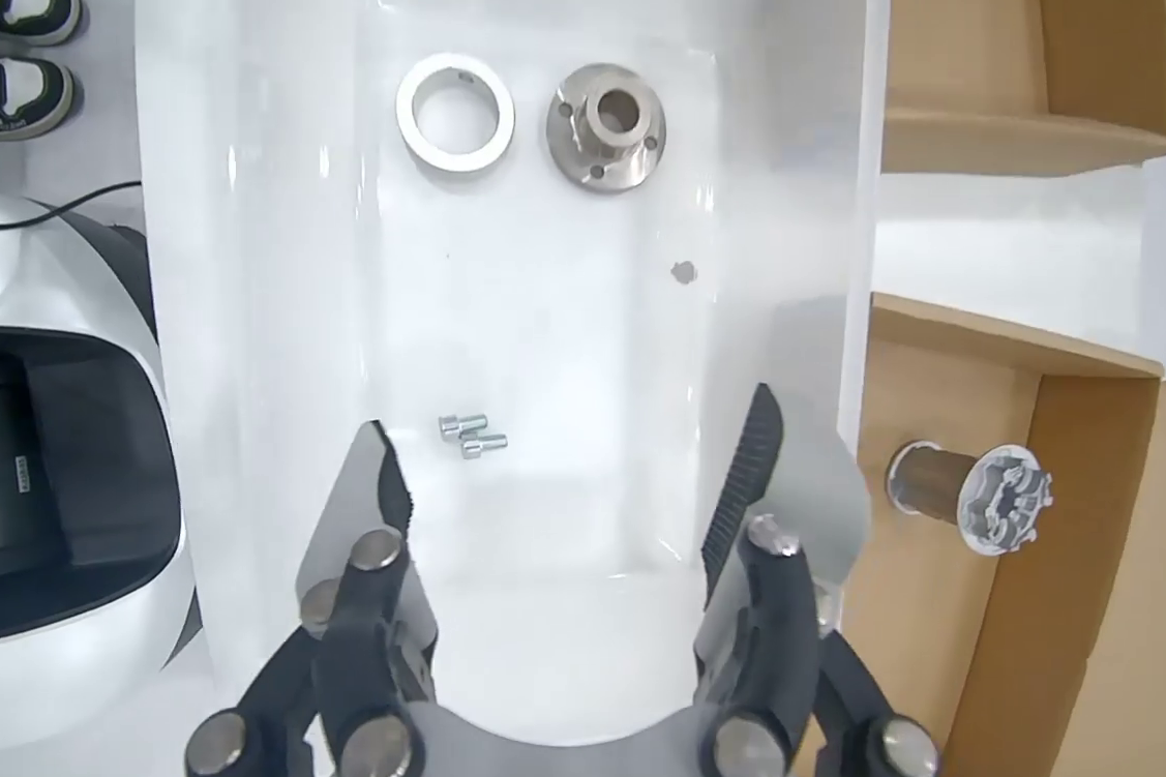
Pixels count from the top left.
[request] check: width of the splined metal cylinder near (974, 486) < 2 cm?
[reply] no
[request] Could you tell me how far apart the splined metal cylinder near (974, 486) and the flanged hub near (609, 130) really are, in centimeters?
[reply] 24.7 cm
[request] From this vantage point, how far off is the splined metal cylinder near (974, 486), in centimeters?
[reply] 24.7 cm
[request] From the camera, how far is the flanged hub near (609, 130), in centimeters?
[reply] 21.8 cm
